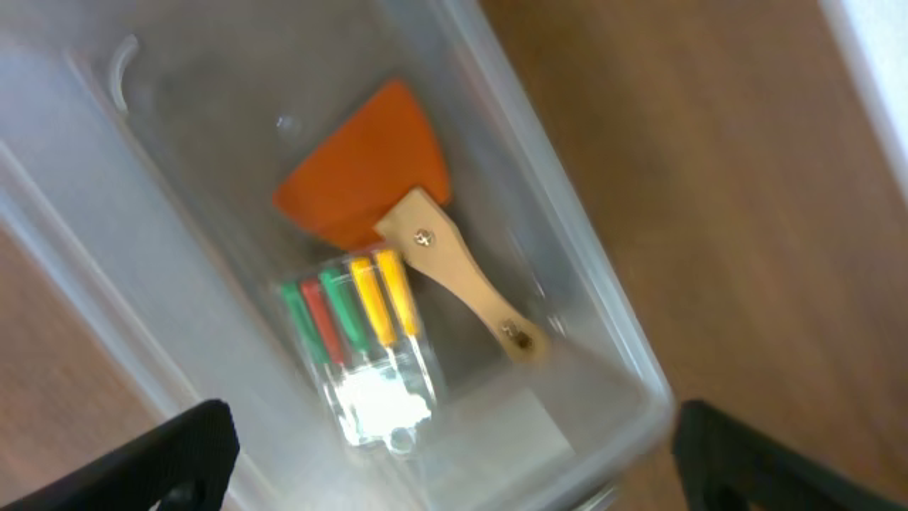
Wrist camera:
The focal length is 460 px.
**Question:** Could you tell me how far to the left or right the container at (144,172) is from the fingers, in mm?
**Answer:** 172 mm left

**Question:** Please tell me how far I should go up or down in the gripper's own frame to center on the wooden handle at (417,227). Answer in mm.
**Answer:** 22 mm down

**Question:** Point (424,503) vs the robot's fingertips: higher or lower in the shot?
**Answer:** lower

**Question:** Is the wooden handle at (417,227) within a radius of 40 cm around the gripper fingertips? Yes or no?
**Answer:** yes

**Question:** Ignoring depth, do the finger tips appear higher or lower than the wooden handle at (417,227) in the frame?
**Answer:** lower

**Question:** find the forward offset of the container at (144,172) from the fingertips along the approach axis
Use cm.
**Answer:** 18 cm

